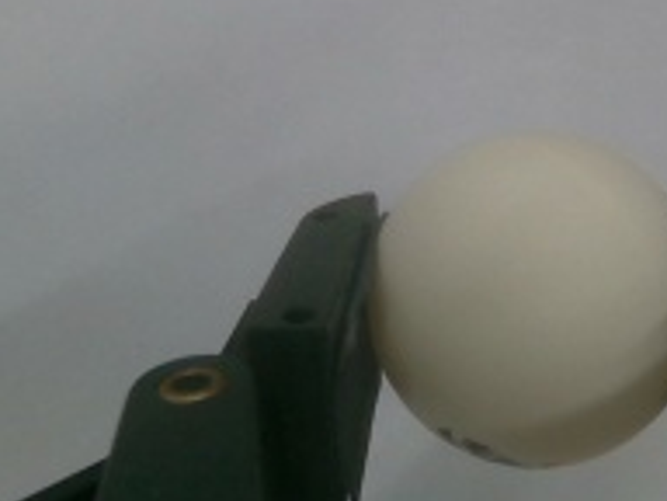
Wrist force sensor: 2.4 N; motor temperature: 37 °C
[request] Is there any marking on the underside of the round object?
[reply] Yes, dark printed marks
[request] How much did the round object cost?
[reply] The photo can't tell me what it cost.
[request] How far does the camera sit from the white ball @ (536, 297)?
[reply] around 6.5 cm
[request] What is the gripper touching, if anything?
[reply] A white ball
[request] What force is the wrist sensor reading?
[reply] 2.4 N
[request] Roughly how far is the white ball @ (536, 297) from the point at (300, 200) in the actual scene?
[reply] around 13.2 cm
